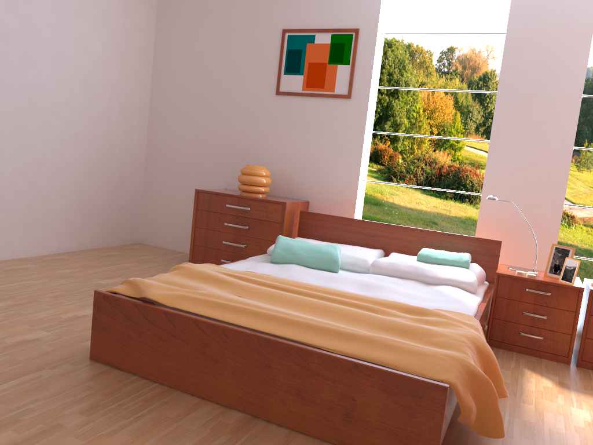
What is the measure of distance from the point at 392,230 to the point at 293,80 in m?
1.47

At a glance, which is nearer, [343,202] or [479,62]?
[343,202]

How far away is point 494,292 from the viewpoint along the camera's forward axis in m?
2.89

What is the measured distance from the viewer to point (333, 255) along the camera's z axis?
2.99m

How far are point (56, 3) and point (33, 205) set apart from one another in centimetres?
148

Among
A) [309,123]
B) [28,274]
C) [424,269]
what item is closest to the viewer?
[424,269]

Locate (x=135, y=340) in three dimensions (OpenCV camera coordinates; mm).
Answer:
(-635, 468, 2028)

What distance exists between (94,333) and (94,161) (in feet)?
8.12

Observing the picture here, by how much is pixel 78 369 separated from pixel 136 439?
583mm

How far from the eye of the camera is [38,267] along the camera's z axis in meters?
3.55

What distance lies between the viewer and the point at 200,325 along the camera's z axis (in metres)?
1.89

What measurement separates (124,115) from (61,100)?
66cm

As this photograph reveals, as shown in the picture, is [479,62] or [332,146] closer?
[332,146]

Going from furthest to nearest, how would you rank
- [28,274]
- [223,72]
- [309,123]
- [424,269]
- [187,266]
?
[223,72], [309,123], [28,274], [424,269], [187,266]

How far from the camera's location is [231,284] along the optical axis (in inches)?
90.7

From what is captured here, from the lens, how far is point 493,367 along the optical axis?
1904mm

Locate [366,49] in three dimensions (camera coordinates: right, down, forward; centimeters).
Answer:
(52, -129, 384)

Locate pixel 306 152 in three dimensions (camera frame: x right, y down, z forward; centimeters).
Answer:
(8, -56, 409)

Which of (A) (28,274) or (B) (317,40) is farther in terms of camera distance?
(B) (317,40)

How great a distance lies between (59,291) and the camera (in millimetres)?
3040

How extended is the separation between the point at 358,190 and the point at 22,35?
8.53ft

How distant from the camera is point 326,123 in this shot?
401 centimetres

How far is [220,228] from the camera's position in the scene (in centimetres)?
399
